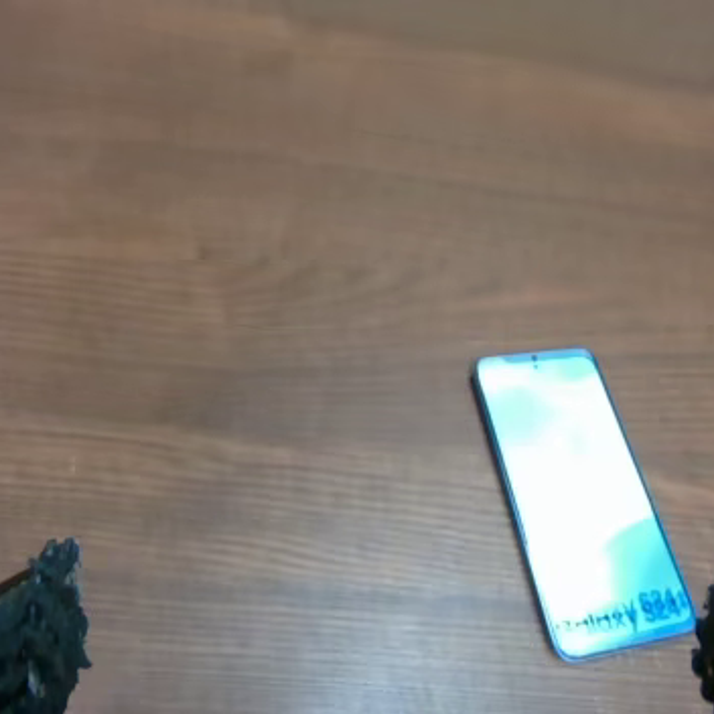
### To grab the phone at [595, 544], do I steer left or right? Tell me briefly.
For the phone at [595, 544], it's right.

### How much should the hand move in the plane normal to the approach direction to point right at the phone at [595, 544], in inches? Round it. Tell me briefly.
Shift 4 inches to the right and 6 inches down.

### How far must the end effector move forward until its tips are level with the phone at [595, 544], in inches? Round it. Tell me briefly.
It's 7 inches.

